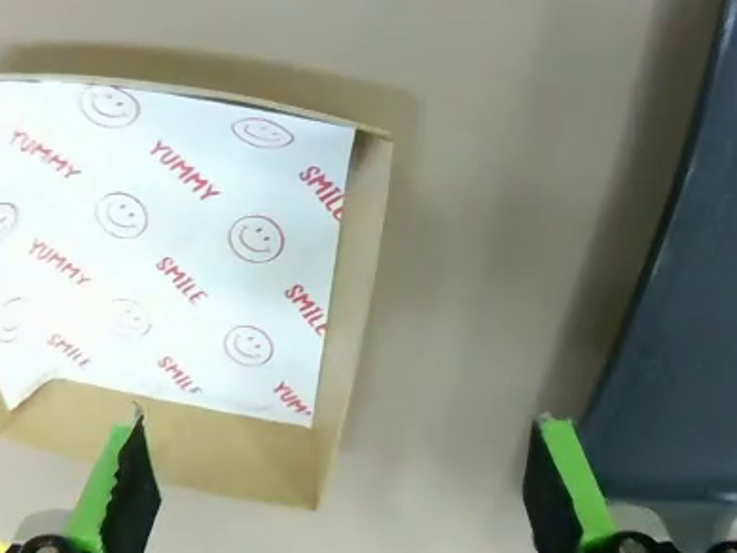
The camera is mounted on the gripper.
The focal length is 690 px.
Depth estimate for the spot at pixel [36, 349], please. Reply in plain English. The z-distance from the camera to the spot at pixel [36, 349] is 0.240 m.
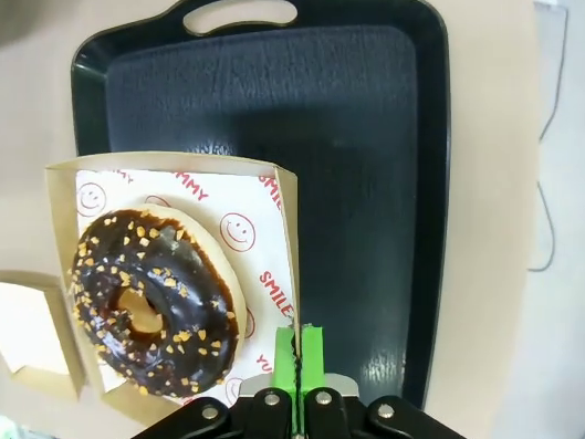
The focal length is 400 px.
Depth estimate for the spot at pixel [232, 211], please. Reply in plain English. The z-distance from the camera to the spot at pixel [232, 211] is 0.147 m.
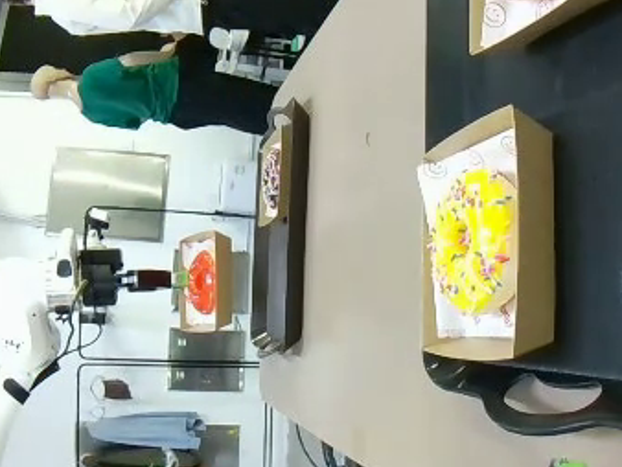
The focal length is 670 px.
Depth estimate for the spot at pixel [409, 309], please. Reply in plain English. The z-distance from the camera to the spot at pixel [409, 309] is 0.574 m.
